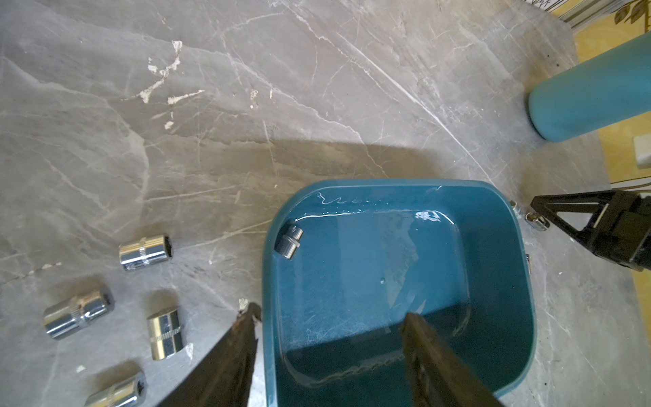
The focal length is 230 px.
| front-most of the spot at (374, 55), the spot at (99, 373) | The spot at (99, 373) |
| front-most of the spot at (181, 204), the spot at (466, 287) | The spot at (181, 204) |
| front-most of the spot at (426, 213), the spot at (184, 218) | The spot at (184, 218) |
| depth reading for the spot at (571, 385) | 0.308 m |
| range the spot at (184, 218) to the spot at (181, 204) | 0.010 m |
